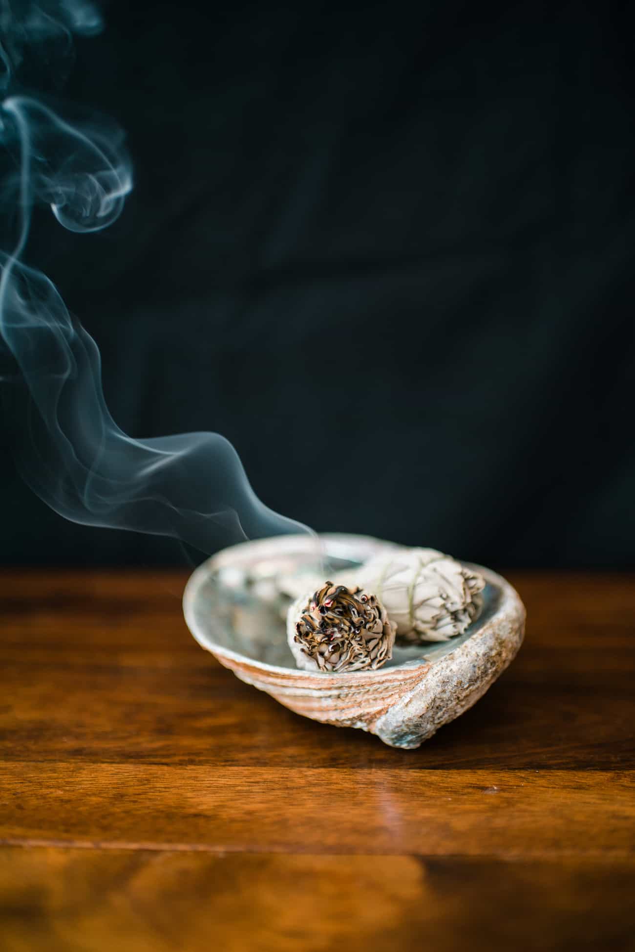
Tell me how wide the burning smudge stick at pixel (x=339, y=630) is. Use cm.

3.7 centimetres or so.

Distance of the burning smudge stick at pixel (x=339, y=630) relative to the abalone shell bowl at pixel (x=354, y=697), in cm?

Estimated: 2.3 centimetres.

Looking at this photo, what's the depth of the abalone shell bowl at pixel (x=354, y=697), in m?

Roughly 0.374 metres from the viewpoint.

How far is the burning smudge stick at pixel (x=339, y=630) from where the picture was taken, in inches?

The depth is 14.7 inches.

